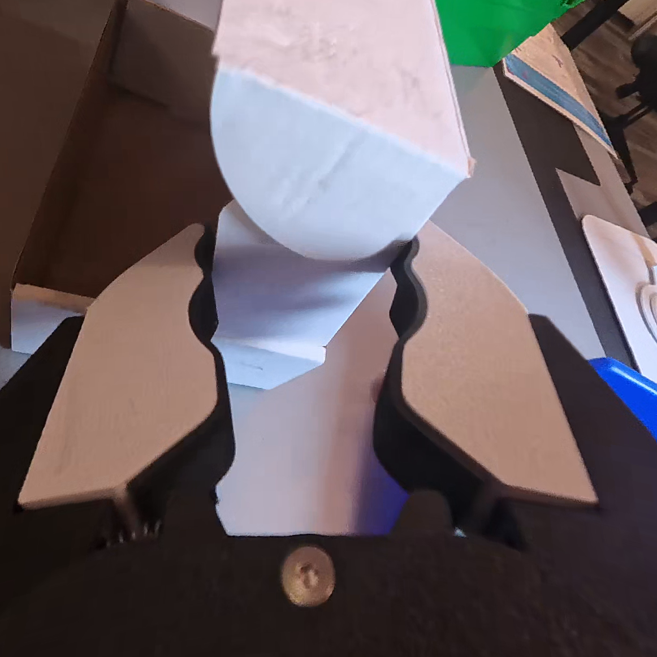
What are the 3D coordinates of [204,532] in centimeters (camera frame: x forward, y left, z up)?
(6.1, 1.6, -2.5)

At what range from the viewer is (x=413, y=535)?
0.203 ft

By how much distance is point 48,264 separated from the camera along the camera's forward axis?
0.180 metres

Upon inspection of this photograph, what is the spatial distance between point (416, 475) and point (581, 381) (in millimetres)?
33

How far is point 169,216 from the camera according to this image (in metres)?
0.215

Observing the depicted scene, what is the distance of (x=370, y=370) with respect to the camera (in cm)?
25.3

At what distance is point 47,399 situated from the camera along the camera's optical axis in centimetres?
7.5

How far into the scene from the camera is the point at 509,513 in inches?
2.61

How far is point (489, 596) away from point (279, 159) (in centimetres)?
7.2

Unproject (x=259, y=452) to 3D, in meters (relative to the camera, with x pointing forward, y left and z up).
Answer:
(0.206, 0.031, -0.051)

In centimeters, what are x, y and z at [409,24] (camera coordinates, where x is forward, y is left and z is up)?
(9.7, -1.9, 7.1)

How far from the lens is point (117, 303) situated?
0.305 ft

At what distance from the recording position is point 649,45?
199.7 centimetres

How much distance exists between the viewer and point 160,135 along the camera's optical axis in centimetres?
22.6
